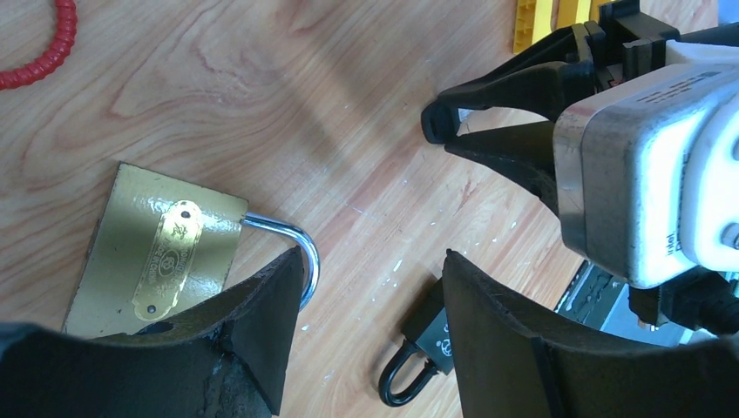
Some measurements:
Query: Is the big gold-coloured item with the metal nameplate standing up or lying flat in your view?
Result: It is lying flat.
Query: Which has the larger depth value, the smaller black padlock located at (427, 330) or the spot at pixel (44, 272)?
Result: smaller black padlock located at (427, 330)
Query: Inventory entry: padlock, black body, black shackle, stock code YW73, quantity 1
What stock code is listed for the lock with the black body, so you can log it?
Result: Stock code YW73
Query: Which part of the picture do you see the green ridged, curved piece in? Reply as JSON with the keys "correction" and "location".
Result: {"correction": "The ridged, curved piece is red, not green.", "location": "top left corner"}
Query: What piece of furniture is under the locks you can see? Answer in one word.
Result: Table
Query: Is the silver shackle located at (300, 236) more than 10 inches from where the picture was taken?
Result: Nope.
